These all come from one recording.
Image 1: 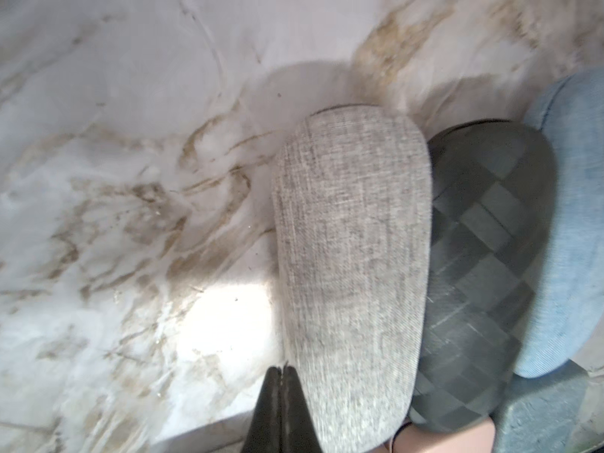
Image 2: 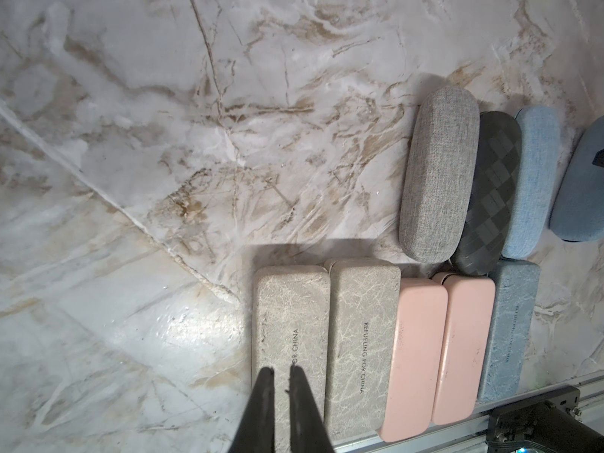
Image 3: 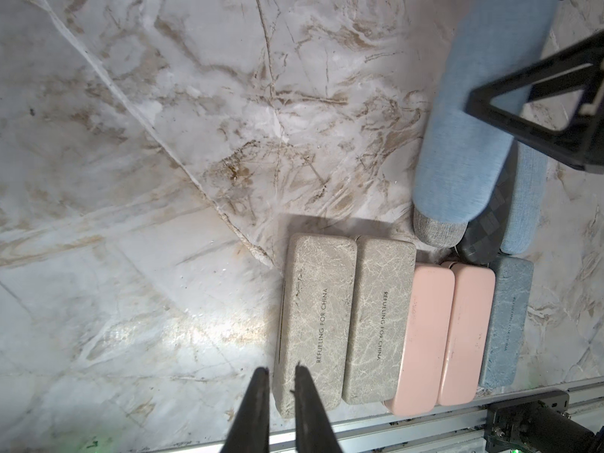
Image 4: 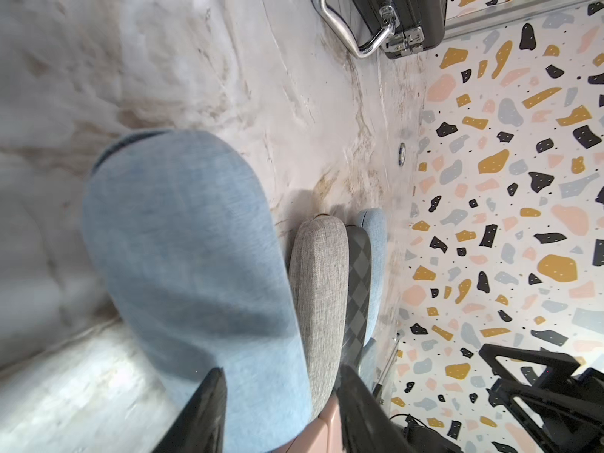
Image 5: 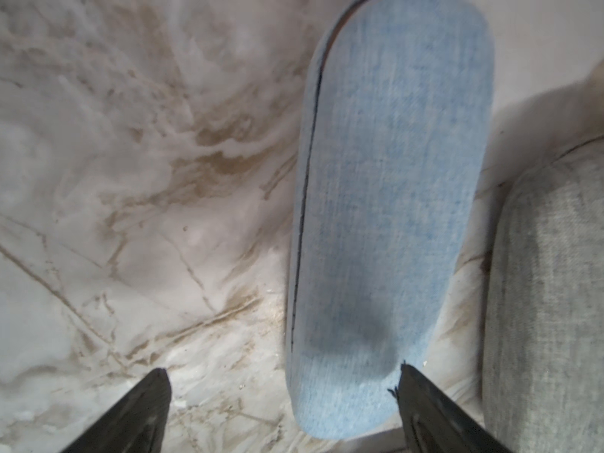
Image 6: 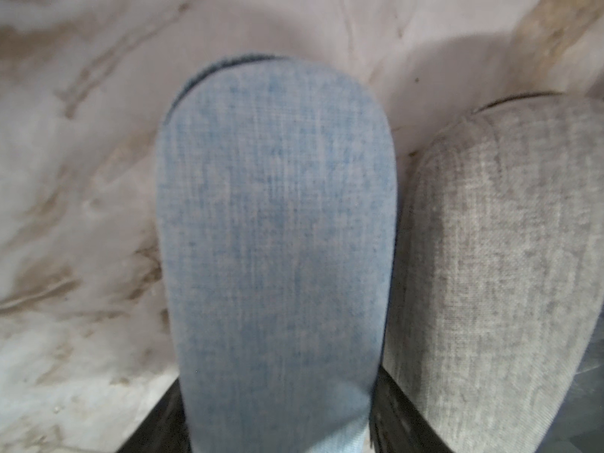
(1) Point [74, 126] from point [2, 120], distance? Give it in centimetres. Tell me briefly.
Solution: As the crow flies, point [74, 126] to point [2, 120] is 1.5 cm.
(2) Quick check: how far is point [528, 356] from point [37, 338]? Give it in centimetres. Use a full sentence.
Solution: A straight line from point [528, 356] to point [37, 338] would be 14.7 cm long.
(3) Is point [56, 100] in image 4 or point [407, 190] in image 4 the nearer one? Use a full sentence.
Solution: Of the two, point [56, 100] in image 4 and point [407, 190] in image 4, the one nearest the camera is point [56, 100] in image 4.
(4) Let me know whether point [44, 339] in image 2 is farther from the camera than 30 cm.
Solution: No
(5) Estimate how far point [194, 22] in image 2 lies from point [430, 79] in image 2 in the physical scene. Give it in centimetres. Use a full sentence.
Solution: The vector from point [430, 79] in image 2 to point [194, 22] in image 2 has a length of 22.7 cm.
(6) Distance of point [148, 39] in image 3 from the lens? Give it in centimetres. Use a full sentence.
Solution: The camera is separated from point [148, 39] in image 3 by 19.6 cm.
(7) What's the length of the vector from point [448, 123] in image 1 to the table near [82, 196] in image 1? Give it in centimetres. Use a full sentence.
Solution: Taking depth into account, point [448, 123] in image 1 and the table near [82, 196] in image 1 are 15.7 cm apart.
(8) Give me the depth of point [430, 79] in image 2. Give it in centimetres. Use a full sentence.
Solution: The estimated depth of point [430, 79] in image 2 from the camera is 27.4 cm.
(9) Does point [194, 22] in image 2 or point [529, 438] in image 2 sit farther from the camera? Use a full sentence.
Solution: For point [194, 22] in image 2 versus point [529, 438] in image 2, the deeper object is point [529, 438] in image 2.
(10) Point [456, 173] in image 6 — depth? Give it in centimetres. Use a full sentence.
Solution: The picture puts point [456, 173] in image 6 at a depth of 6.3 cm.
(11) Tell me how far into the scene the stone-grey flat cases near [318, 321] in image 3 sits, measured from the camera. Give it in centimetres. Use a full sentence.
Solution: The stone-grey flat cases near [318, 321] in image 3 lies at roughly 23.2 cm from the camera.
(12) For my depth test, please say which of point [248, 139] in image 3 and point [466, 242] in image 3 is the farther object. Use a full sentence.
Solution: Looking at point [248, 139] in image 3 and point [466, 242] in image 3, the one further back is point [466, 242] in image 3.
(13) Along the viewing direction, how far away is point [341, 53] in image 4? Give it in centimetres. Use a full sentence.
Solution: Measured from the camera, point [341, 53] in image 4 is 23.8 cm away.
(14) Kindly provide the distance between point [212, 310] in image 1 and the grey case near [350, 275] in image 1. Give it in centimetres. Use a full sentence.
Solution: The straight-line distance between point [212, 310] in image 1 and the grey case near [350, 275] in image 1 is 6.7 cm.
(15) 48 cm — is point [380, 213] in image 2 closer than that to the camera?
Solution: Yes
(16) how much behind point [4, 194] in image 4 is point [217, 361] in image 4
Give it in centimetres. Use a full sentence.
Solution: The distance from the camera to point [217, 361] in image 4 exceeds that to point [4, 194] in image 4 by 2.8 cm.
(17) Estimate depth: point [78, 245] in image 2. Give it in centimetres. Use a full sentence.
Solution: The range from the camera to point [78, 245] in image 2 is 17.2 cm.
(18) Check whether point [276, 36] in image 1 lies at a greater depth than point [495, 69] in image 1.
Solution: No
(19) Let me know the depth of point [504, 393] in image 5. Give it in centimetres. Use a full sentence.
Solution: The range from the camera to point [504, 393] in image 5 is 11.8 cm.
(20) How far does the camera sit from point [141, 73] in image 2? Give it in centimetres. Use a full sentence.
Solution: The picture puts point [141, 73] in image 2 at a depth of 17.8 cm.
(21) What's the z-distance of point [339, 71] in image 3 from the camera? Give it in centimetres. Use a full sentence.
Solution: Looking through the camera, point [339, 71] in image 3 is about 26.5 cm away.
